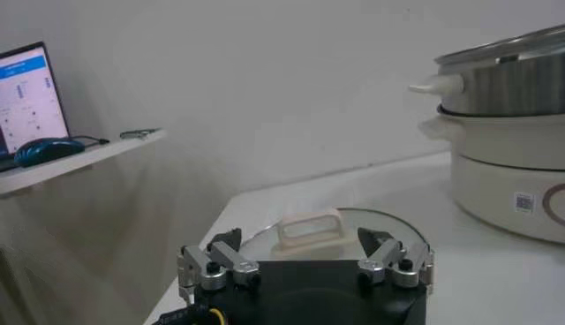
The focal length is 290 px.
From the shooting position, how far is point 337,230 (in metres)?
0.39

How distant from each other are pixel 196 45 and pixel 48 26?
1.271 feet

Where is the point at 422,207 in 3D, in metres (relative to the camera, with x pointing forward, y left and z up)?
(0.464, -0.220, -0.069)

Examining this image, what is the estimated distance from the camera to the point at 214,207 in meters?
0.80

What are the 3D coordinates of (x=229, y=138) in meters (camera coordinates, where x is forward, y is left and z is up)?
(0.742, 0.144, 0.069)

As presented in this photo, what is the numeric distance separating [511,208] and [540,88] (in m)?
0.14

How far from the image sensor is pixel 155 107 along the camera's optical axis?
743 millimetres

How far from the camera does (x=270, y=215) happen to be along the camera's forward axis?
58.2 cm

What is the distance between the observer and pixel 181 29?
68.3 centimetres

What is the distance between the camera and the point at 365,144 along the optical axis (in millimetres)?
706

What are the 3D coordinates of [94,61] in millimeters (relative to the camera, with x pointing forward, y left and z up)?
(729, 484, 263)

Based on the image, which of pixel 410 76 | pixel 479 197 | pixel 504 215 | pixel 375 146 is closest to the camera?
pixel 504 215

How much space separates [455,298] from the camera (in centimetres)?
28.1

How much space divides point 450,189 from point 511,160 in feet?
0.63

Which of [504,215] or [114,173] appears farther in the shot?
[114,173]

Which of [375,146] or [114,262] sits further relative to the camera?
[114,262]

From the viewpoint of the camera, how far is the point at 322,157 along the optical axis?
0.73 m

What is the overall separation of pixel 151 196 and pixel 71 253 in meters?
0.36

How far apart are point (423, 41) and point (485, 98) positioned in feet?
1.23

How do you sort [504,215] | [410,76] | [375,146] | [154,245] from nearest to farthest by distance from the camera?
[504,215]
[410,76]
[375,146]
[154,245]

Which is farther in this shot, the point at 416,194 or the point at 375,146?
the point at 375,146

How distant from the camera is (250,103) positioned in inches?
28.05

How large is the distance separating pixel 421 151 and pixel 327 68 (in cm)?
30.0
